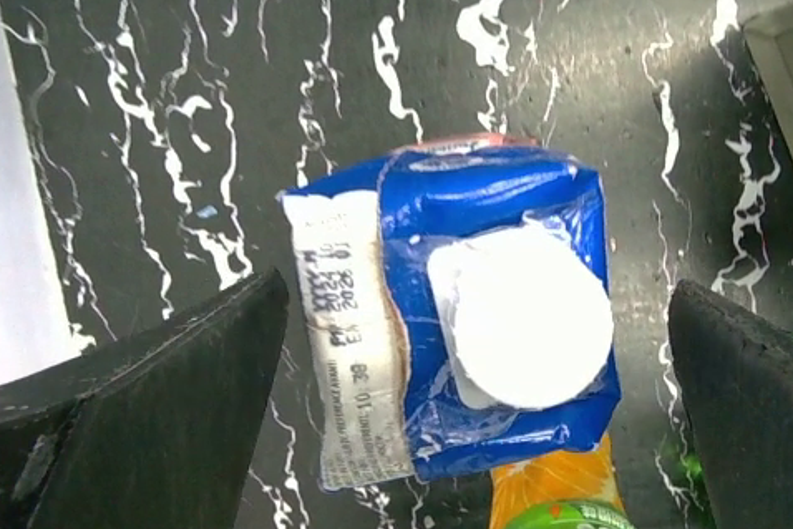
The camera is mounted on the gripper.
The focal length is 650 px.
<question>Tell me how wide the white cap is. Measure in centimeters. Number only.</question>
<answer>3.0</answer>
